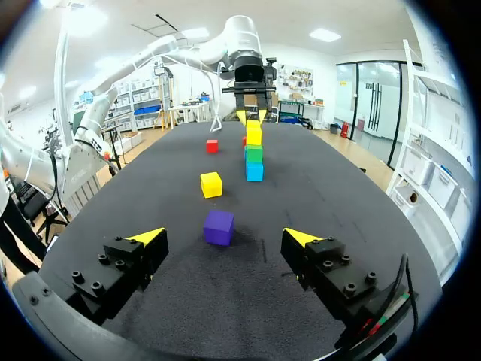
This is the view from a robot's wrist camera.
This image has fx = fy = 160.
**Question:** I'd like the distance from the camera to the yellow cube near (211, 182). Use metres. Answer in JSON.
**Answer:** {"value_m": 0.254}

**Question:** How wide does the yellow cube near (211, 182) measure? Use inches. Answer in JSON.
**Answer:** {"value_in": 1.2}

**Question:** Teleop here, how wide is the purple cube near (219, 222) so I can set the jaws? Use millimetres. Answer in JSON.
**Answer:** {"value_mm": 32}

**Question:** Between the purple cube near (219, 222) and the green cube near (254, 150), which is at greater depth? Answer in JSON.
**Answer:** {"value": "green cube"}

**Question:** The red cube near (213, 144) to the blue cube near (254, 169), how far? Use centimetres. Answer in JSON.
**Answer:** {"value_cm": 17.4}

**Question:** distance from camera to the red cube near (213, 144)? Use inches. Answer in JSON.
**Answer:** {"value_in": 16.9}

